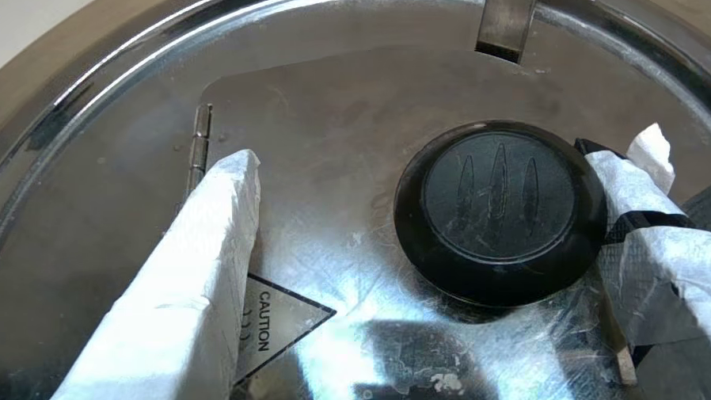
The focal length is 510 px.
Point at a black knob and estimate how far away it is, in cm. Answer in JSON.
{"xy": [500, 207], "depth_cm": 9.5}
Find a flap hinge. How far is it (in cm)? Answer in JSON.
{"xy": [199, 144], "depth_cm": 14.8}
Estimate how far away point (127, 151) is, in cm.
15.6
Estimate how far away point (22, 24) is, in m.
0.194
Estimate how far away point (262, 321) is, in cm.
11.6
